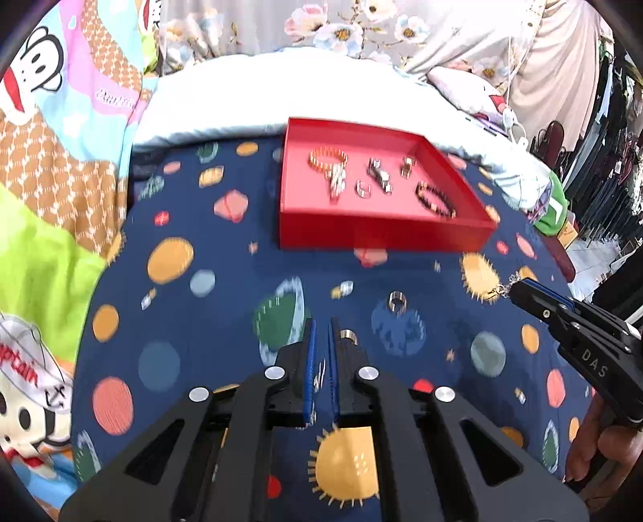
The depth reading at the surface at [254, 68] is sixty-six centimetres.
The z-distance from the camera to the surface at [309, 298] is twenty-one centimetres.
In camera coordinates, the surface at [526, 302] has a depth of thirteen centimetres.
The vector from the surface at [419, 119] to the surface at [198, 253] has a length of fifty-six centimetres.
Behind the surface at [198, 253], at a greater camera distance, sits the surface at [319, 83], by thirty-five centimetres.
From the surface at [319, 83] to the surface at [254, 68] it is thirty-one centimetres.
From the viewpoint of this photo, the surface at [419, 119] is forty-nine centimetres away.
